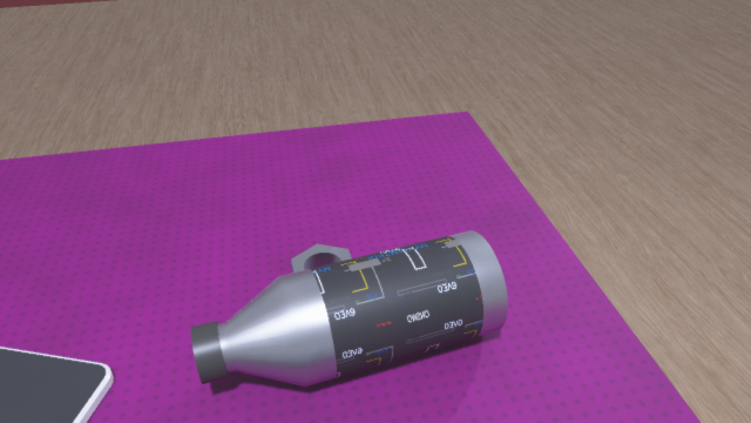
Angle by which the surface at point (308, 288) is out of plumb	86°
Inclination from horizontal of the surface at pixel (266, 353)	67°
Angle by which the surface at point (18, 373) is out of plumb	90°
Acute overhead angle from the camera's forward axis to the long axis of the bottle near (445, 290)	71°
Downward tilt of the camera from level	36°
